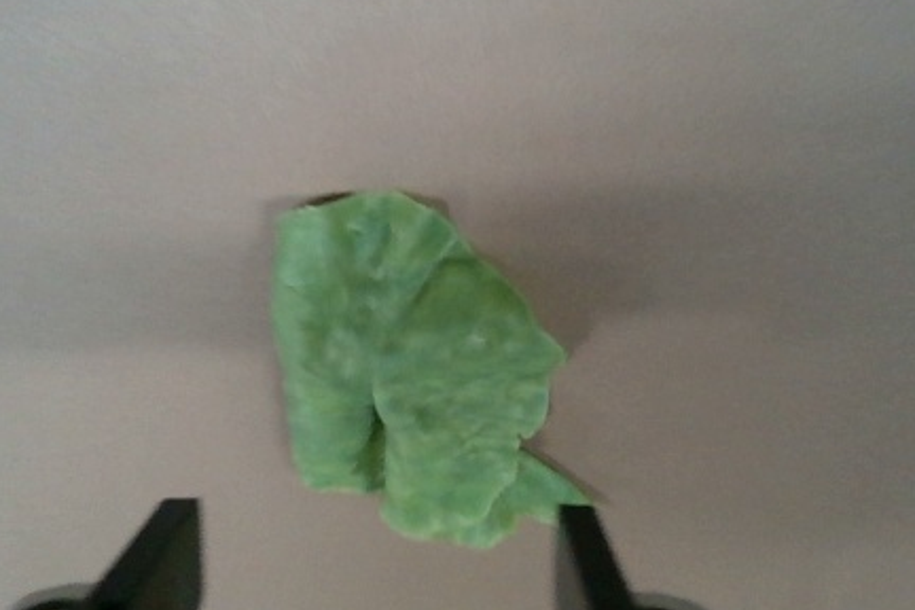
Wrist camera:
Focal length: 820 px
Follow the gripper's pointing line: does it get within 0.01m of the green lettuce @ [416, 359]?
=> No
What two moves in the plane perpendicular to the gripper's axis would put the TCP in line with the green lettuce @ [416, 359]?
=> 0.6cm right / 2.5cm up
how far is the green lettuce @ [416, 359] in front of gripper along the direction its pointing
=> Roughly 7.4cm
